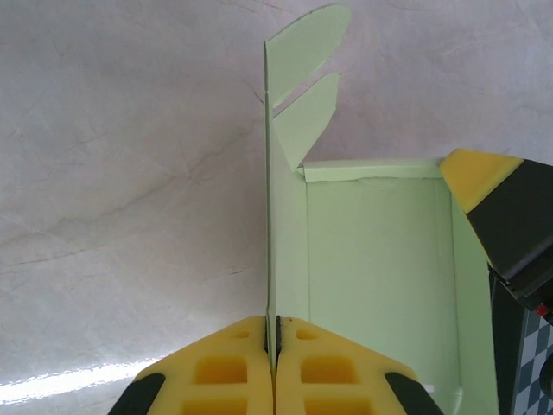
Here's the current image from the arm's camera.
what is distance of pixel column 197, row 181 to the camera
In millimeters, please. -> 206 millimeters
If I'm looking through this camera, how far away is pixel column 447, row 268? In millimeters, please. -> 225 millimeters
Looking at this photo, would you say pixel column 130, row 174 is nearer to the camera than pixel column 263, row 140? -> Yes
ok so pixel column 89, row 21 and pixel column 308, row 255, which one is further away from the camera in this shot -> Pixel column 308, row 255
